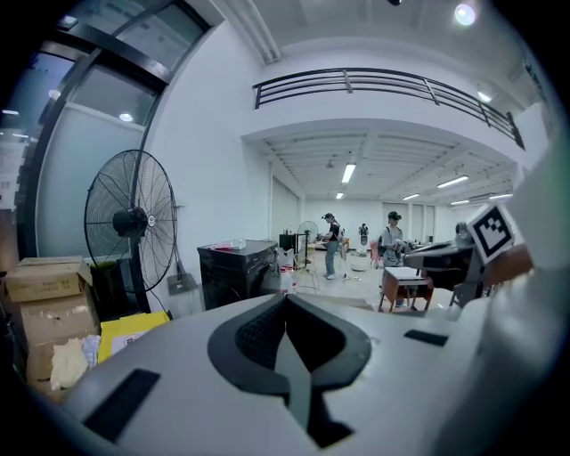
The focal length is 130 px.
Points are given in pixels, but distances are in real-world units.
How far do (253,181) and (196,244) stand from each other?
1.51 m

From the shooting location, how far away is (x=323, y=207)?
5.82 metres

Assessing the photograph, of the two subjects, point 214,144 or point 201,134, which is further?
point 214,144

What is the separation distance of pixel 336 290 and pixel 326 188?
4071mm

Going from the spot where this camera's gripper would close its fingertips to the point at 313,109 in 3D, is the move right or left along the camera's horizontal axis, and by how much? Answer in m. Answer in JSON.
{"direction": "right", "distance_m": 0.389}

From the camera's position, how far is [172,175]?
3.144 ft

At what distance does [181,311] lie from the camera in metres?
0.88

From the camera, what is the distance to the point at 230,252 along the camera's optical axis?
2.965ft

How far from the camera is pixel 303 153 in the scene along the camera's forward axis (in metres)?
2.84

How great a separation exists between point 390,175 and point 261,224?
4.23 meters

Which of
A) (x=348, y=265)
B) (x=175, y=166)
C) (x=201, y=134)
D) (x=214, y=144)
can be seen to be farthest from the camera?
(x=348, y=265)

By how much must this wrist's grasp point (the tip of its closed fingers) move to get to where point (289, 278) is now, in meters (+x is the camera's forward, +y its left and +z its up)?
(1.709, -0.070, -0.658)

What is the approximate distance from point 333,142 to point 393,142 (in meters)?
1.19

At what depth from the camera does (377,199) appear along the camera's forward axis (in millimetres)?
5095

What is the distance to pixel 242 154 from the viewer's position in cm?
194.3

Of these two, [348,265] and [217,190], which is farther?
[348,265]

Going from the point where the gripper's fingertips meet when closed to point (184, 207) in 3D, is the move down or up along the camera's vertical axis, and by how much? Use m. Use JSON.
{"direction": "up", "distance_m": 0.245}

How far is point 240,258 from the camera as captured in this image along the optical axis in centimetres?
85.6

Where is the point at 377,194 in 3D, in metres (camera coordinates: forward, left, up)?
(4.983, -4.003, 1.421)

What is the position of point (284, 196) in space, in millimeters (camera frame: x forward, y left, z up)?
(4520, -38, 1077)

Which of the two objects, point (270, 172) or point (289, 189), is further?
point (289, 189)

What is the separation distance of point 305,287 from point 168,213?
2.67 m

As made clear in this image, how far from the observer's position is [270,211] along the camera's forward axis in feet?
9.84

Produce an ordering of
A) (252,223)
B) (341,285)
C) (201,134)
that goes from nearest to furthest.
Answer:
(201,134), (252,223), (341,285)

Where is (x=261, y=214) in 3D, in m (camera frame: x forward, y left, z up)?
(2.669, 0.443, 0.274)

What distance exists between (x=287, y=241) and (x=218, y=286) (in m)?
2.61

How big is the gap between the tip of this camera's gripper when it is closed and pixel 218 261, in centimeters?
97.1
